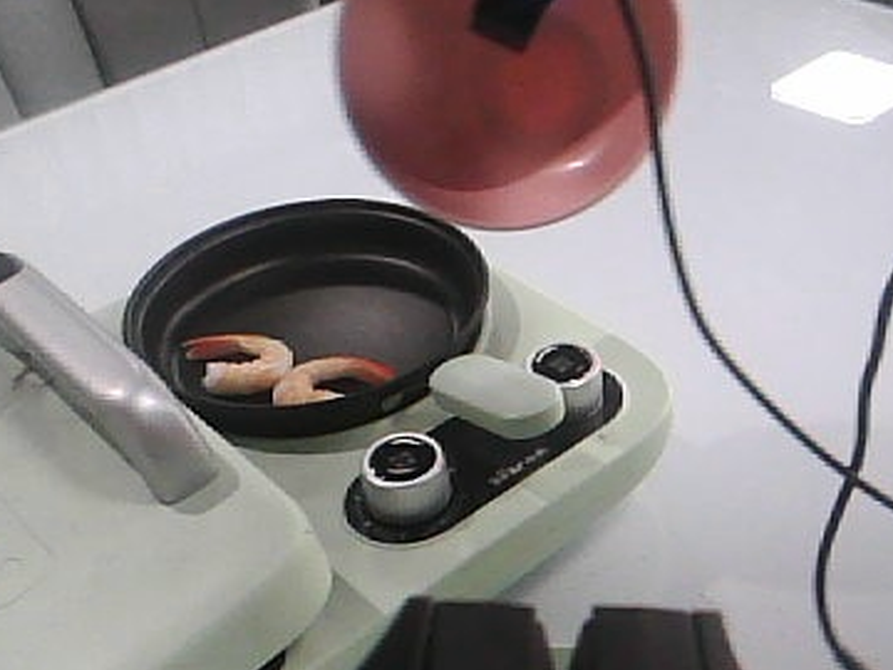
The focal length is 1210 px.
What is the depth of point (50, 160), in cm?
83.3
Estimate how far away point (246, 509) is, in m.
0.406
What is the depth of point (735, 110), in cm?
84.8
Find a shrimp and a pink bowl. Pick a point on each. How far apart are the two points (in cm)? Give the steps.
Shrimp: at (229, 378), depth: about 53.7 cm
Pink bowl: at (499, 137), depth: about 48.1 cm
Offset across the image: about 15.4 cm
Depth offset = 53.7 - 48.1 = 5.6 cm
Straight-line distance = sqrt(offset across the image^2 + depth offset^2) = sqrt(15.4^2 + 5.6^2) = 16.4 cm
